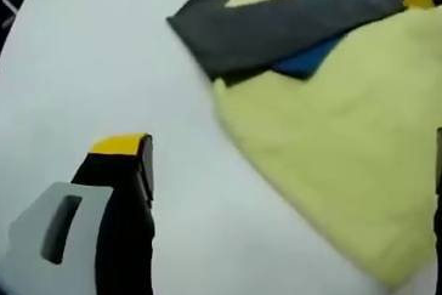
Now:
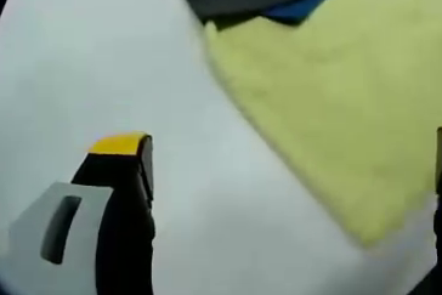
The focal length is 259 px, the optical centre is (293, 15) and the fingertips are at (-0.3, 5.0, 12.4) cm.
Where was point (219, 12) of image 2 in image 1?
[227, 68]
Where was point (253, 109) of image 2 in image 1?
[268, 167]
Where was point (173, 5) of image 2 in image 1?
[178, 58]
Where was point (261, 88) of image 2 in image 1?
[275, 145]
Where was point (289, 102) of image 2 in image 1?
[305, 159]
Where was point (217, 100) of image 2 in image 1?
[231, 159]
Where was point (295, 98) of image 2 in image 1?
[310, 155]
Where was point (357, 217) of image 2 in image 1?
[375, 260]
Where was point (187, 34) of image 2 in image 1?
[195, 89]
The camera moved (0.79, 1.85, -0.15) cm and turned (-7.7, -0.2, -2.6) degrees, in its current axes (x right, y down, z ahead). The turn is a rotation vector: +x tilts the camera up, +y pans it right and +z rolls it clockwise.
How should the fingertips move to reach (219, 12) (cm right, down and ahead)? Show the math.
Same point in image 1: (227, 68)
Lens distortion: too large to triangulate
Depth ≈ 25.5 cm
Right of the camera ≈ -7.5 cm
Down from the camera ≈ -0.3 cm
From the fingertips = (right, down, depth) - fingertips = (-7.5, -0.3, 25.5) - (-0.3, 5.0, 12.4) = (-7.2, -5.3, 13.1) cm
Would closing now pinch that exact spot? no
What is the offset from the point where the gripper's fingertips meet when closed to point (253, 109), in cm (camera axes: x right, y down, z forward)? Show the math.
Same point in image 1: (268, 167)
Lens distortion: too large to triangulate
Depth ≈ 19.0 cm
Right of the camera ≈ -3.1 cm
Down from the camera ≈ 7.3 cm
From the fingertips = (right, down, depth) - fingertips = (-3.1, 7.3, 19.0) - (-0.3, 5.0, 12.4) = (-2.8, 2.3, 6.6) cm
Would closing now pinch that exact spot? no
